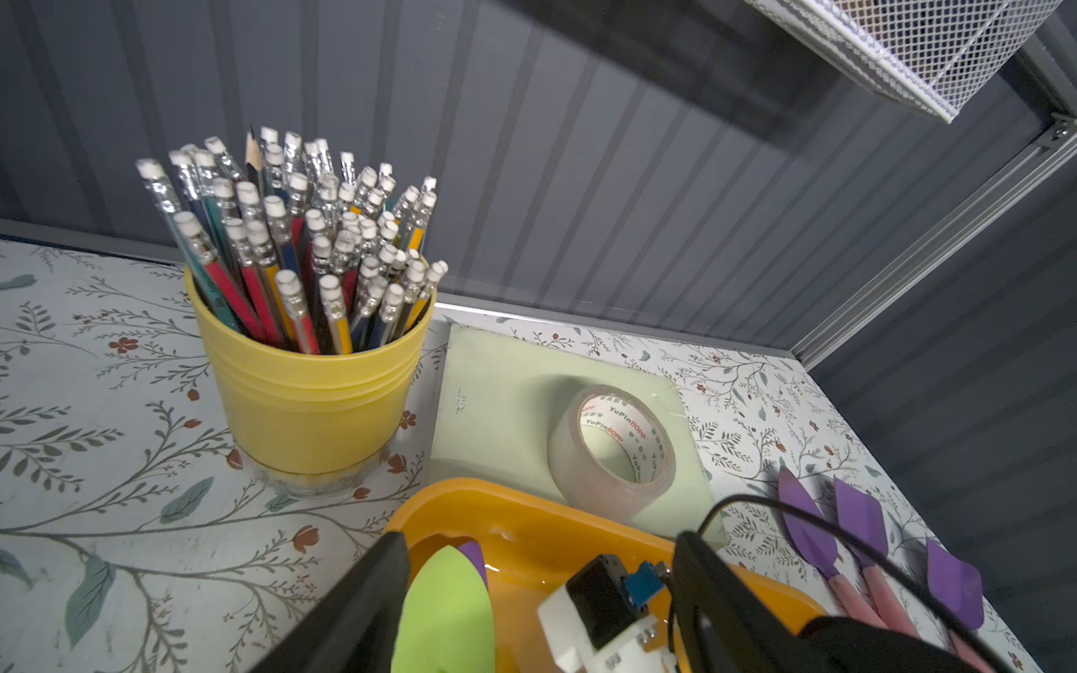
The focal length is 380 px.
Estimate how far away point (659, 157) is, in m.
0.423
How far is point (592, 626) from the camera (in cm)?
17.8
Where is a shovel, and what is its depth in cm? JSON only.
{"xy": [858, 508], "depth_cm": 47.2}
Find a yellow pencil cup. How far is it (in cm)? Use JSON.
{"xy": [312, 410], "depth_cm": 19.1}
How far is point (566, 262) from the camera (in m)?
0.500
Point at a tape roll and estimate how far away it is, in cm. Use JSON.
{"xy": [603, 408], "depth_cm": 34.1}
